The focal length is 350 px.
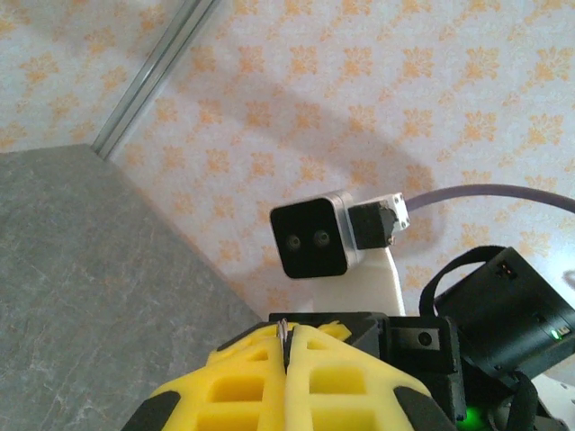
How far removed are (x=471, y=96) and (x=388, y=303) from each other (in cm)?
50.6

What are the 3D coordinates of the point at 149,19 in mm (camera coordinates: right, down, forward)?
(-224, -319, 568)

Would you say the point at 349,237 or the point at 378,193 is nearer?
the point at 349,237

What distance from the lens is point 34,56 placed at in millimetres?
460

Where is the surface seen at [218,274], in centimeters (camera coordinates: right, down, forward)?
(-14.9, 12.8, 75.9)

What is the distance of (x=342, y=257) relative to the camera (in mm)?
176

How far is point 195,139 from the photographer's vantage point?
0.695 m

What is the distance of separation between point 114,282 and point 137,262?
0.063 metres

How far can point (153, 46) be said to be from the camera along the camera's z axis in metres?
0.628

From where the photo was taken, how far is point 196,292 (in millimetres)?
636

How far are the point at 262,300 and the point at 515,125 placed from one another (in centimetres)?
56.2

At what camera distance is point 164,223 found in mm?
703

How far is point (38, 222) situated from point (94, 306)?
0.151 meters

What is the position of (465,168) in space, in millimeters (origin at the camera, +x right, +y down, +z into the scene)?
(298, -78, 593)

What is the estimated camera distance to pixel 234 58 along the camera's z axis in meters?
0.635

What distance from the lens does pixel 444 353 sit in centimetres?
15.3

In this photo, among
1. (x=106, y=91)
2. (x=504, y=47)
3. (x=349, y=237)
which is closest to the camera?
(x=349, y=237)

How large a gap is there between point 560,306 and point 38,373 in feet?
1.549

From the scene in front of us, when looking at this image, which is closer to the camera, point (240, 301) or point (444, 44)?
point (444, 44)

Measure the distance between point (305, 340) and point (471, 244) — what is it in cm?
62.7

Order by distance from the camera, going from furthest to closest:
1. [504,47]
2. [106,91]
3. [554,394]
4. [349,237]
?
[106,91], [504,47], [554,394], [349,237]

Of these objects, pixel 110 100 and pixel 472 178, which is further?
pixel 110 100

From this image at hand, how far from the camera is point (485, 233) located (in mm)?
613
